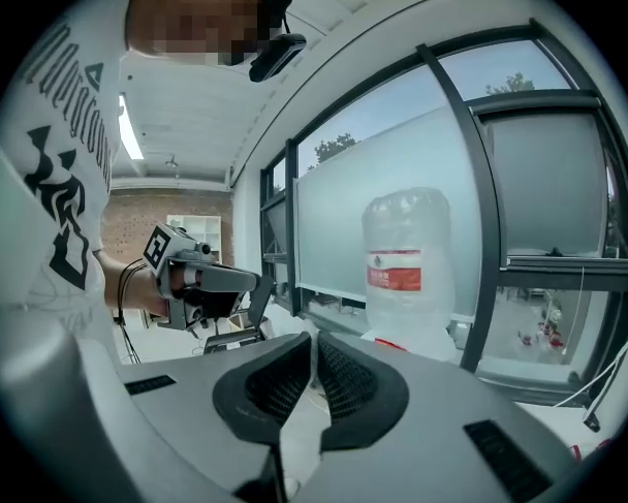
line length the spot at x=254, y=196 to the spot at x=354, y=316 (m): 2.29
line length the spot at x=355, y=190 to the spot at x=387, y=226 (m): 0.88
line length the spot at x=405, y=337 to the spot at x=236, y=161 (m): 3.32
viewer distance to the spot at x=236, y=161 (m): 2.50
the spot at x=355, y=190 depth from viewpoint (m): 1.15
